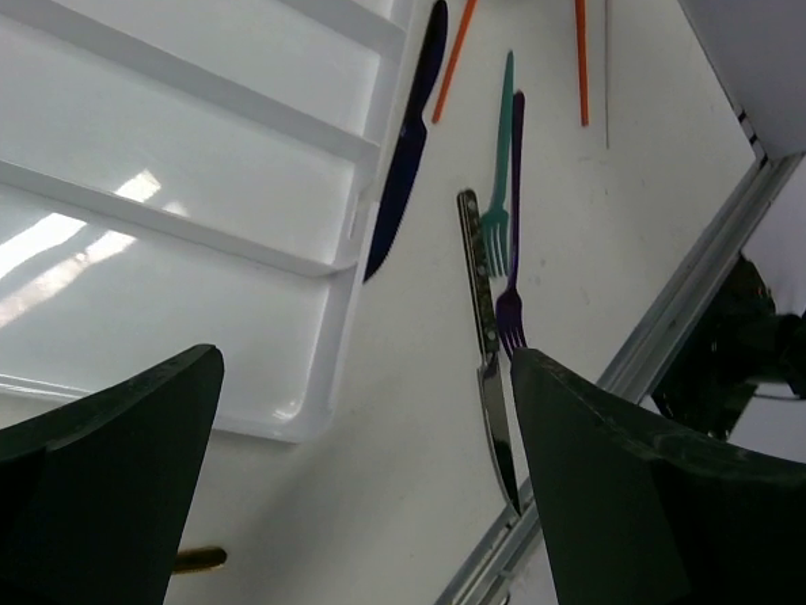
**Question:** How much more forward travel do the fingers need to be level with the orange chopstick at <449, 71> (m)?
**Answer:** 0.286 metres

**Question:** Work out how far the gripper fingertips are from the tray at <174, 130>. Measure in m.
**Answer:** 0.204 metres

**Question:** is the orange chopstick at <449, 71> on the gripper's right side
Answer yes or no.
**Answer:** Yes

